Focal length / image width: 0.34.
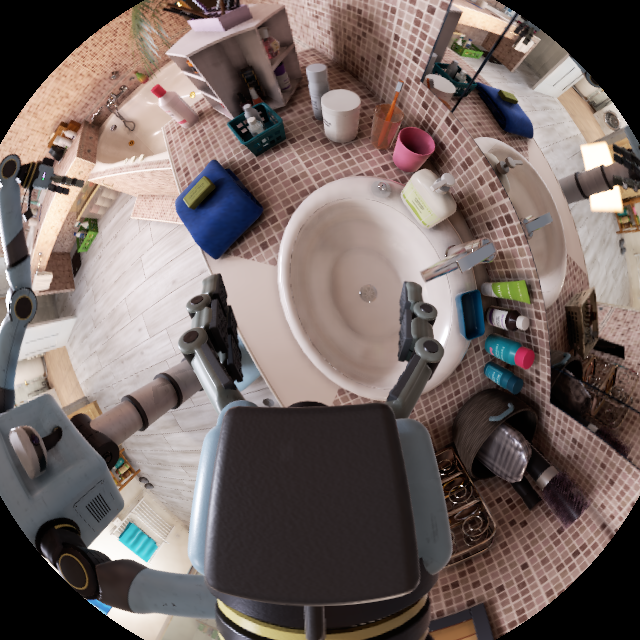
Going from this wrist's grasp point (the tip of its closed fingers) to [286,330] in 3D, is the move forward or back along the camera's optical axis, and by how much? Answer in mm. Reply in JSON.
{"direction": "forward", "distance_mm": 340}

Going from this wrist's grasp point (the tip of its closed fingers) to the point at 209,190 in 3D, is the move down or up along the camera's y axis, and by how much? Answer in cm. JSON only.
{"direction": "up", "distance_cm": 26.9}

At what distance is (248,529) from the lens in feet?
0.06

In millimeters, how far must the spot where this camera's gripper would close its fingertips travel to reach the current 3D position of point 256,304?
365

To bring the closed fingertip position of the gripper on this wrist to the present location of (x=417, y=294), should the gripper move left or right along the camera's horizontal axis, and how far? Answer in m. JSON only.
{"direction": "right", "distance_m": 0.064}

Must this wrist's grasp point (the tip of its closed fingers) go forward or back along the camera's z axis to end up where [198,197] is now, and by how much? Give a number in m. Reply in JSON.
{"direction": "forward", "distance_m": 0.233}

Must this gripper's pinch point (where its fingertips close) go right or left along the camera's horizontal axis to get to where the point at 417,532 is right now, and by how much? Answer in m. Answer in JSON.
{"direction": "right", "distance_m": 0.025}

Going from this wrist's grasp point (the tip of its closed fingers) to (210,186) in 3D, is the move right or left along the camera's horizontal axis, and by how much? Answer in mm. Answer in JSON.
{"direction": "left", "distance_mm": 234}

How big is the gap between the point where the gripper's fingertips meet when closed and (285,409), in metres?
0.11

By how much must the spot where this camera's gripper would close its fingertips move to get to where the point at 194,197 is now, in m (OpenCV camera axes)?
(-0.272, -0.252, 0.231)

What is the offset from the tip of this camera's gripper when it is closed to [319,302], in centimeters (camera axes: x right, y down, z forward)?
(0.2, -2.6, 39.4)

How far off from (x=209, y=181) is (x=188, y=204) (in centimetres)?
6.9

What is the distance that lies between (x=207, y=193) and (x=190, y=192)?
0.04 meters

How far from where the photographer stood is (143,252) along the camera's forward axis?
134.2 centimetres

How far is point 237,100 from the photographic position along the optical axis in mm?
337

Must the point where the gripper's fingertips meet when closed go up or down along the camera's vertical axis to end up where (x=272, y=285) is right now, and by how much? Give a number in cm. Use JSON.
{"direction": "up", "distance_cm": 5.9}

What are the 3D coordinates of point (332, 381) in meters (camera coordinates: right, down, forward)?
(0.029, 0.142, 0.494)

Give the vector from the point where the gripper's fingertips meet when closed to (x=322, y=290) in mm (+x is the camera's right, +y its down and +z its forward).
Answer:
(10, -57, 402)

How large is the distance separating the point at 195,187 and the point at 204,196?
0.03 metres

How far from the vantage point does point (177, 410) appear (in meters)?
1.53
